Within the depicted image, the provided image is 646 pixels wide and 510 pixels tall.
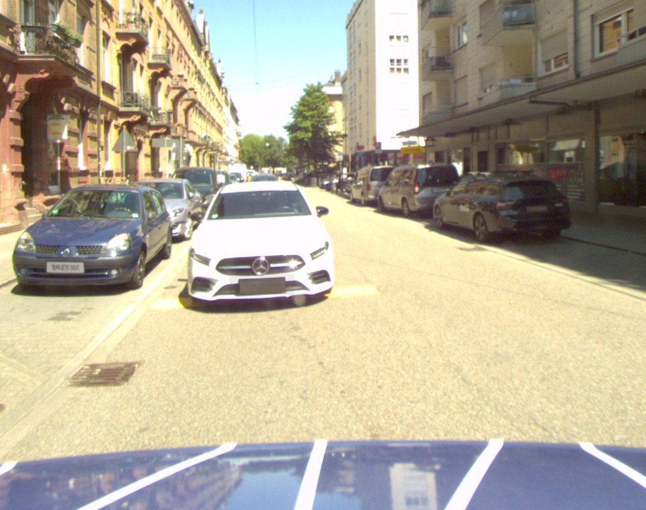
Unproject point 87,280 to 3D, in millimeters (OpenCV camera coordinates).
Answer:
(-2888, 278, 6476)

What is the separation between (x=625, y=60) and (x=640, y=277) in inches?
316

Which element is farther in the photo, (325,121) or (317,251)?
(325,121)

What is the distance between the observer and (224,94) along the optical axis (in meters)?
70.6

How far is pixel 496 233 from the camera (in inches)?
432

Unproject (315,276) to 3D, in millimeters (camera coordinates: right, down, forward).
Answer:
(-90, 218, 5981)

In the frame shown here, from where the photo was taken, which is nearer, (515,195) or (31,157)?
(515,195)

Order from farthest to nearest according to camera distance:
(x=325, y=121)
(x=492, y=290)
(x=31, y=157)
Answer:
1. (x=325, y=121)
2. (x=31, y=157)
3. (x=492, y=290)

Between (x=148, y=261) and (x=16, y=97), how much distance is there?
847 centimetres

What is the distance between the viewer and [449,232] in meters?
13.7

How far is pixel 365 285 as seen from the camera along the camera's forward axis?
7709 mm

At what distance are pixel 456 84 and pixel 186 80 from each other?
2071cm

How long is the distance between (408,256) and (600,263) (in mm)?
3375

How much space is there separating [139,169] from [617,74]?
2113cm

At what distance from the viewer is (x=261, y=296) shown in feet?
19.0

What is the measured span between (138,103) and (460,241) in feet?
55.1

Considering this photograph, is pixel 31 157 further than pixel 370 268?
Yes

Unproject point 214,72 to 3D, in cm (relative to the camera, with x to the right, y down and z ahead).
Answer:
(-1278, -2167, 5893)

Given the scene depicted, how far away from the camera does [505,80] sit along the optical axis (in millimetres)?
20313

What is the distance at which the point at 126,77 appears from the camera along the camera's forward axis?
22709mm

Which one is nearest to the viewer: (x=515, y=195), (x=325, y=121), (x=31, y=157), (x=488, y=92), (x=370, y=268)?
(x=370, y=268)

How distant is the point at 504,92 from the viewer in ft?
59.3

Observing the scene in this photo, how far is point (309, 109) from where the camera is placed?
6398 centimetres
